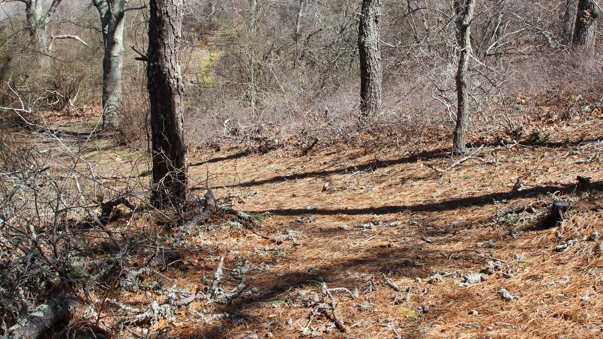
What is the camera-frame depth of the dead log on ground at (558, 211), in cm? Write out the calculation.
Edges: (563, 200), (551, 226)
Physical size parallel to the image plane ≈ 22.7 cm
Apparent size = √((563 - 551)² + (226 - 200)²) = 29 px
Focal length ≈ 470 px
Distance = focal length × physical size / apparent size = 470 × 22.7 / 29 = 367.9 cm
